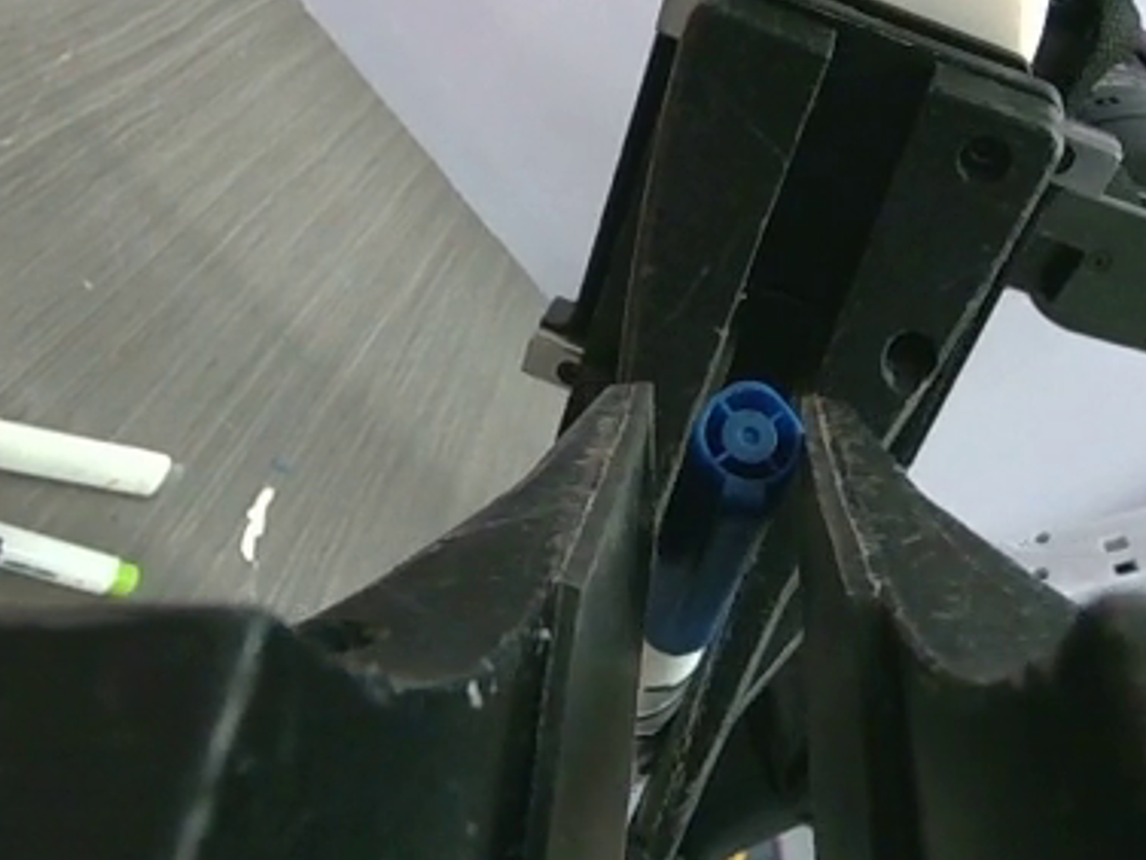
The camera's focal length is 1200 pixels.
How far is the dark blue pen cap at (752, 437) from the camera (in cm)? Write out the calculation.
Physical span ≈ 1.2 cm
Edges: (710, 480), (785, 404)
Apparent span = √((785 - 710)² + (480 - 404)²) = 107 px
Distance = focal length · physical span / apparent span = 1200 · 1.2 / 107 = 13.5 cm
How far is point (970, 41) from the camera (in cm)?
19.5
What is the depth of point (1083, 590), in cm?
42.5
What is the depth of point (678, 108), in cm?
18.2
